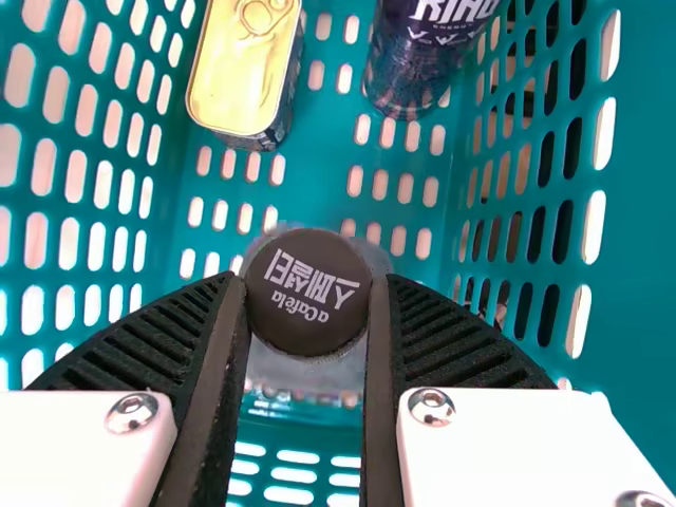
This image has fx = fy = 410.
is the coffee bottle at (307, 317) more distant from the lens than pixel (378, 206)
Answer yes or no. No
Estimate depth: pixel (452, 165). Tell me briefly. Pixel (452, 165) is at a depth of 28.9 cm.
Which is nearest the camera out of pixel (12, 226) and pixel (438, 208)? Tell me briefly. Comparing pixel (12, 226) and pixel (438, 208), the smaller distance from the camera belongs to pixel (12, 226).
